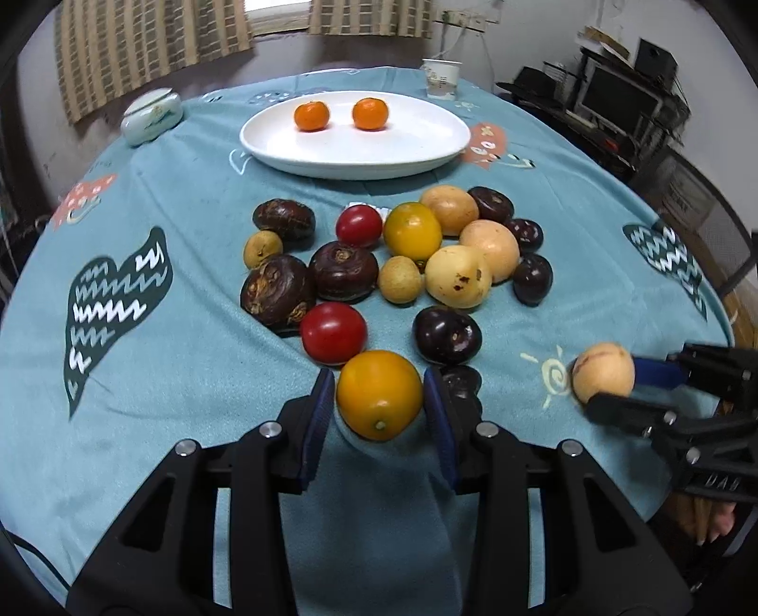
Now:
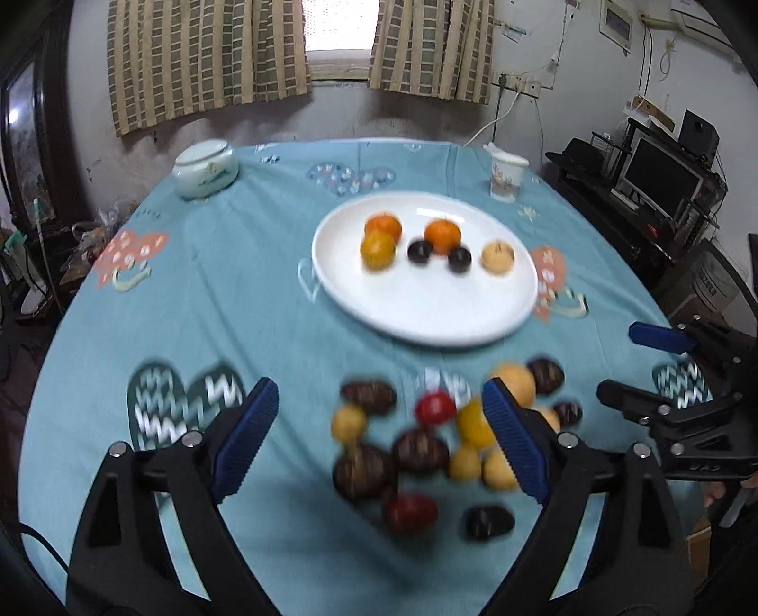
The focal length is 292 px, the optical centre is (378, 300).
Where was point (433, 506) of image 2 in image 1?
[359, 318]
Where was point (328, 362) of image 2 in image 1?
[251, 213]
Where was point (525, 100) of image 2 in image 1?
[471, 34]
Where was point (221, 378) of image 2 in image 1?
[150, 252]
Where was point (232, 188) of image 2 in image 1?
[177, 127]
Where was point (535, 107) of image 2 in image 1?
[482, 40]
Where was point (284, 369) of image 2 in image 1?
[207, 226]
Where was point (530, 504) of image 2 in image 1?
[502, 335]
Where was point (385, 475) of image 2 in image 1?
[297, 287]
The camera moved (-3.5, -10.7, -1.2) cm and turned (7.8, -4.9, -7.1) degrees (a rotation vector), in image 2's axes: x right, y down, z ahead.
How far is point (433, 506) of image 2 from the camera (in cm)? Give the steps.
Match in image 1: (359, 318)
Lens distortion: too large to triangulate
Estimated depth ≈ 15.3 cm
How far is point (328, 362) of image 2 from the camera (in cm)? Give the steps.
Match in image 1: (251, 213)
Lens distortion: too large to triangulate
Estimated depth ≈ 24.7 cm
